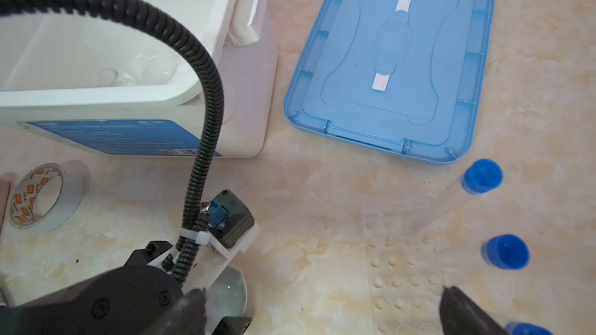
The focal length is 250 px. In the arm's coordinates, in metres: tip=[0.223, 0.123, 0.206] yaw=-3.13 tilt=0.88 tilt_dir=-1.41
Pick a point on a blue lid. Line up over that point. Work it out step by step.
Blue lid: pixel (385, 88)
Going straight down, the gripper lands at: (350, 283)
Offset right in the image: about 0.059 m
Offset up in the image: about 0.227 m
Image right, in the arm's axes = (cos(yaw), sin(yaw)) = (cos(-3.13), sin(-3.13)) = (-1.000, -0.012)
Image up, in the arm's axes = (-sin(yaw), cos(yaw)) = (0.012, -1.000)
Move = offset right * image right + offset up * image up = 0.059 * (-1.000, -0.012) + 0.227 * (0.012, -1.000) = (-0.056, -0.228) m
Goal = tip + move = (0.223, 0.123) + (-0.056, -0.228) = (0.167, -0.105) m
Length of the move = sqrt((-0.056)^2 + (-0.228)^2) = 0.235 m
Lined up before moving (within 0.02 m)? 0.235 >= 0.02, so no
